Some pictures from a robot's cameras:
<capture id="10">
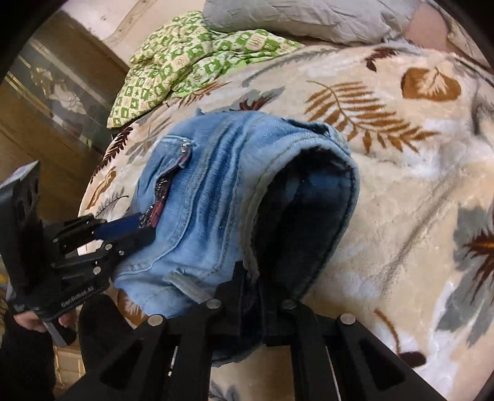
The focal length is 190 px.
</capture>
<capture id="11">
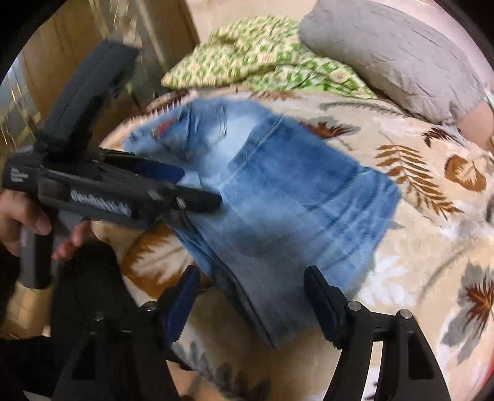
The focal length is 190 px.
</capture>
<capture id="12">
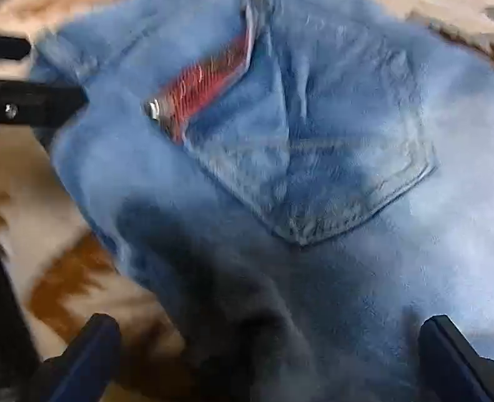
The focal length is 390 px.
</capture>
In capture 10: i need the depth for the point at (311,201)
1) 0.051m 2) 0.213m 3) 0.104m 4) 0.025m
3)
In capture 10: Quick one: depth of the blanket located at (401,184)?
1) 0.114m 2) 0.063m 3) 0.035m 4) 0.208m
1)
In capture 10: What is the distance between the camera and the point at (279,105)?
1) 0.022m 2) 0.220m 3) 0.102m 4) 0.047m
2)
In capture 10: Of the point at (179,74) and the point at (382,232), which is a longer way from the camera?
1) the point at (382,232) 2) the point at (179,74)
2)
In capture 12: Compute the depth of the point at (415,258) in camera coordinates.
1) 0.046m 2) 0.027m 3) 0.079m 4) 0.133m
4)
